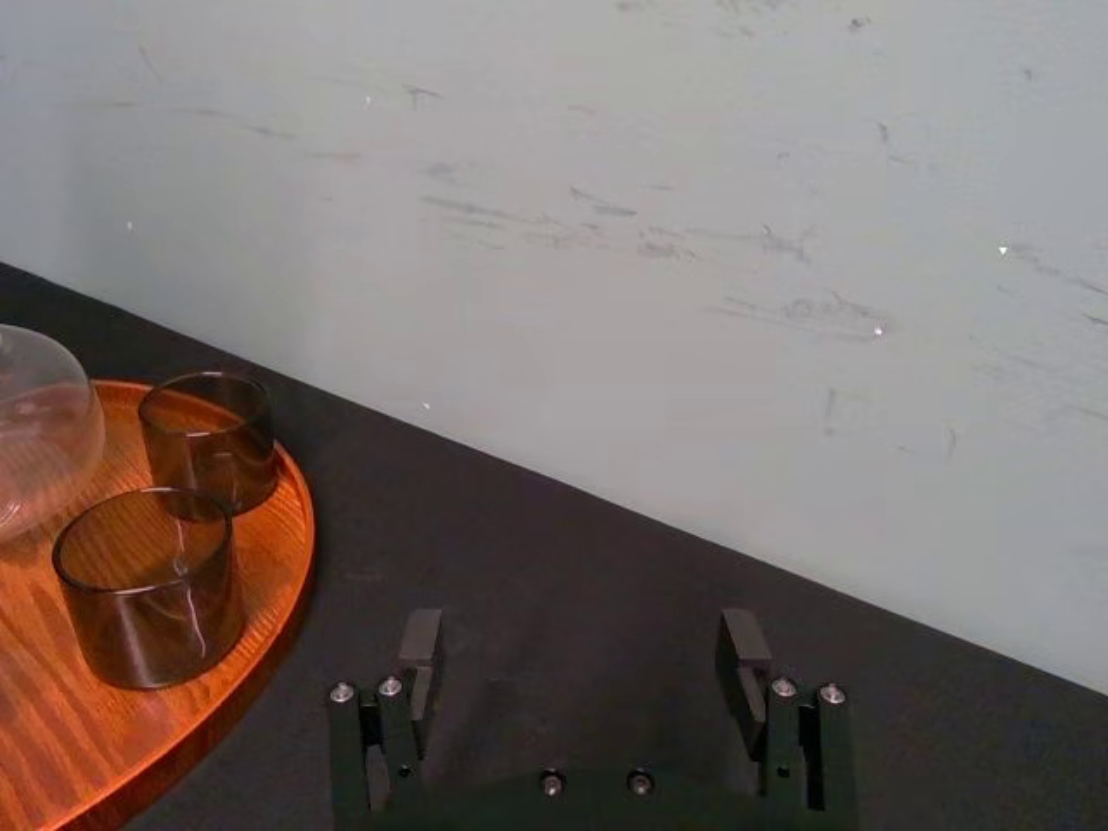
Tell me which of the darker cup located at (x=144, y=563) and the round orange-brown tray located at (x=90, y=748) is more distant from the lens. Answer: The darker cup
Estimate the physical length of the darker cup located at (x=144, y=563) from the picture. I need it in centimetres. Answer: 8.8 cm
